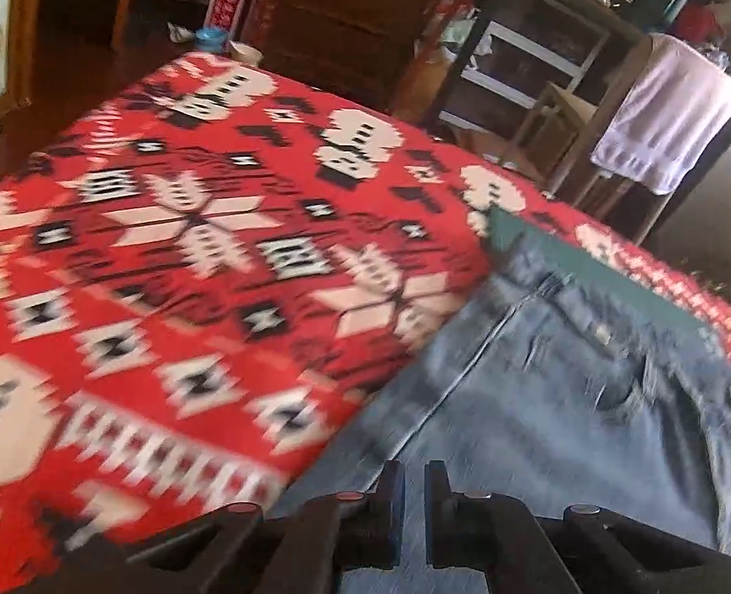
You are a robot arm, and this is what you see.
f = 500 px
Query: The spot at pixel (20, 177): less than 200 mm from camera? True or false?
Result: False
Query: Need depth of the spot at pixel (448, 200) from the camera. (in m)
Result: Roughly 0.395 m from the viewpoint.
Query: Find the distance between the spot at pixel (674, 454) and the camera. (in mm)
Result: Maybe 266 mm.
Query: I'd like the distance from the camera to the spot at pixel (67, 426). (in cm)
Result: The depth is 17.0 cm.
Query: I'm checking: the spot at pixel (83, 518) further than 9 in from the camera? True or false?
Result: False
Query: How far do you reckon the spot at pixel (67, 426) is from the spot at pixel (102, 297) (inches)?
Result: Approximately 2.8 in.
